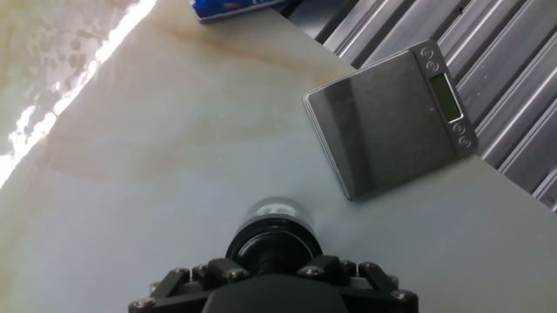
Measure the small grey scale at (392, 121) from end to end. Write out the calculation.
True span ≈ 12.6 cm
Edge pixels: (324, 151), (457, 93)
Apparent span = √((457 - 324)² + (151 - 93)²) = 145 px
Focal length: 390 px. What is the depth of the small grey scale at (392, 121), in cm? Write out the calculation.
Depth = focal length × true span / apparent span = 390 × 12.6 / 145 = 33.9 cm
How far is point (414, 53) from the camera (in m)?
0.341
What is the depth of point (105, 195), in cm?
35.6
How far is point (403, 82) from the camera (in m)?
0.340
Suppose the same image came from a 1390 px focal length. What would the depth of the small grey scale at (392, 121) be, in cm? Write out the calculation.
Depth = focal length × true span / apparent span = 1390 × 12.6 / 145 = 120.8 cm
